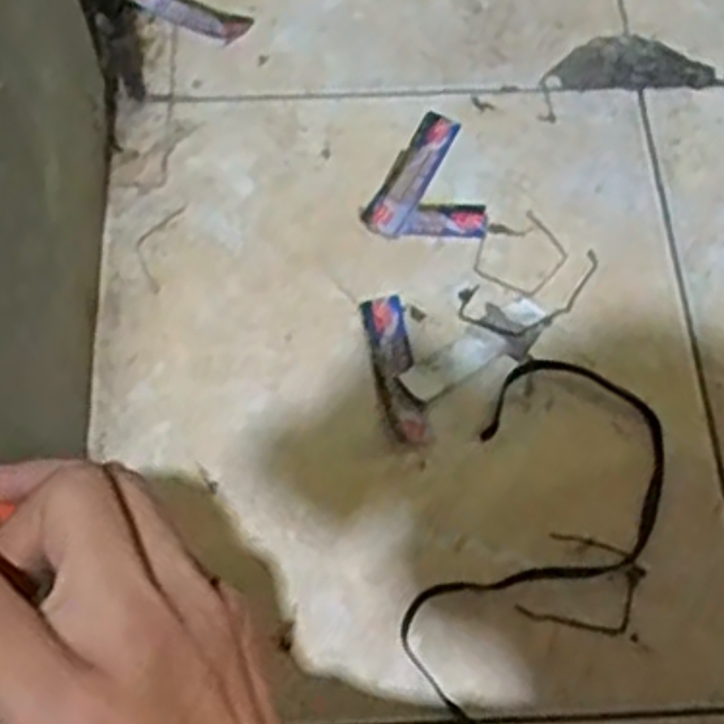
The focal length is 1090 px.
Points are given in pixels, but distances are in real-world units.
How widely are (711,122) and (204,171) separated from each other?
335 millimetres

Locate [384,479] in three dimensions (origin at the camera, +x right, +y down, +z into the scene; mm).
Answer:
(12, 63, 592)

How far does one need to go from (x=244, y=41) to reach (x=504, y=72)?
179 millimetres

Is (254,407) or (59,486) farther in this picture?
(254,407)

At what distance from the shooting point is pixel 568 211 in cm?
67.1

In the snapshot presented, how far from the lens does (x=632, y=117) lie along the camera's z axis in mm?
716

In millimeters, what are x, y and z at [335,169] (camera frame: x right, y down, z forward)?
(-17, -122, 687)

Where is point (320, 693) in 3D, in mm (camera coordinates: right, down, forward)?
(-20, 161, 541)

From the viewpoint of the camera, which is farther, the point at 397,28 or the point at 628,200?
the point at 397,28

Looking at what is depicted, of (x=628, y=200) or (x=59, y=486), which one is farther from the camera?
(x=628, y=200)

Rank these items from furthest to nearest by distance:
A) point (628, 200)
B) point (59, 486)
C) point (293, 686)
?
point (628, 200), point (293, 686), point (59, 486)

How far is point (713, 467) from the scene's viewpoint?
59.3 centimetres

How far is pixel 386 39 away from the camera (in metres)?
0.749

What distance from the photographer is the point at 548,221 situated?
66.7 cm

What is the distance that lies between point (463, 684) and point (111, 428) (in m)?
0.233

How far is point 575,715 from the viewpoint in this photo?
0.536m

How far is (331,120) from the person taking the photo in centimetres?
70.9

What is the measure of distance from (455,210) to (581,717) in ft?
0.991

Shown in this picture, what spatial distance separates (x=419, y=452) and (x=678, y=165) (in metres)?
0.263

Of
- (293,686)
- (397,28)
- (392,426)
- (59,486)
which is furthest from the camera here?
(397,28)

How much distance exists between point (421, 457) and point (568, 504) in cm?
8.2

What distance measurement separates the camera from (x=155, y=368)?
2.051 feet

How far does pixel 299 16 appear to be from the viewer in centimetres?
75.0
